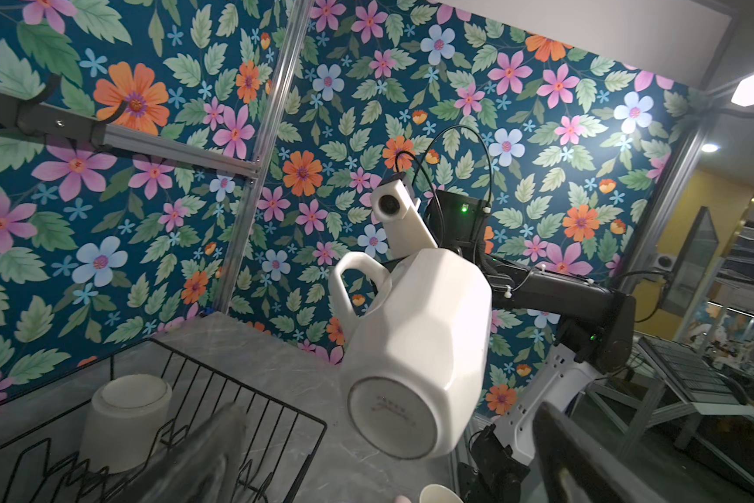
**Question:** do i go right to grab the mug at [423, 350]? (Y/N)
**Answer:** Y.

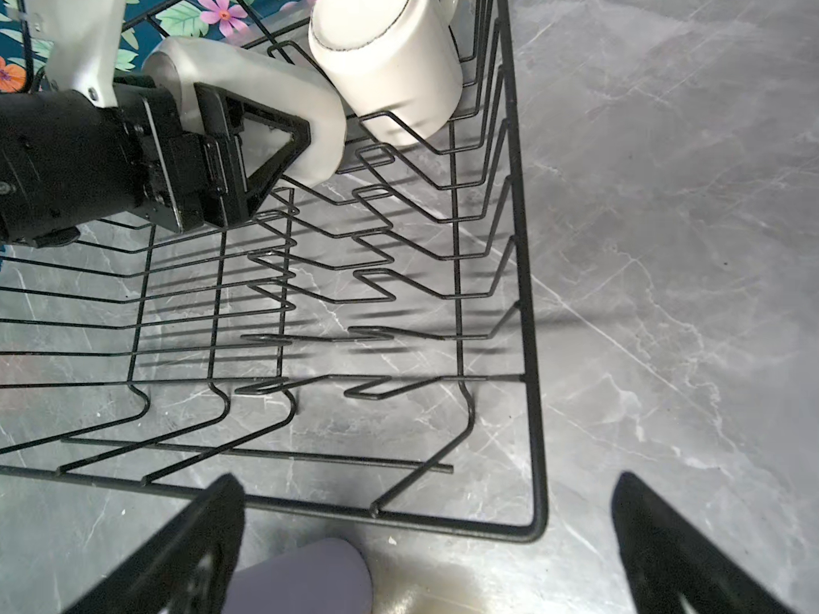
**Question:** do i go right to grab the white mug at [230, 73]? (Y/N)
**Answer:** N.

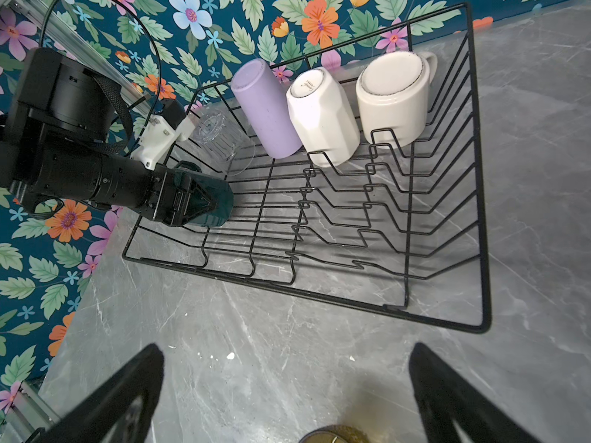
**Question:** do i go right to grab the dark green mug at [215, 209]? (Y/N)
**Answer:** N.

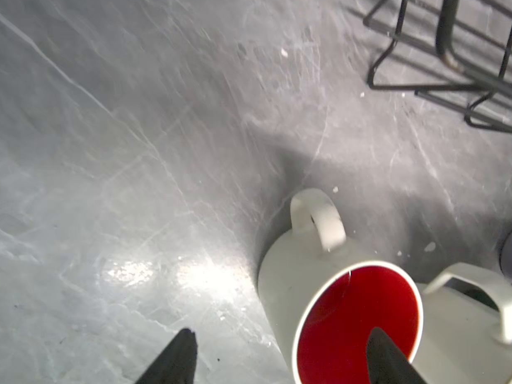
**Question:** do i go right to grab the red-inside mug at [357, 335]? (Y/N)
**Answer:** Y.

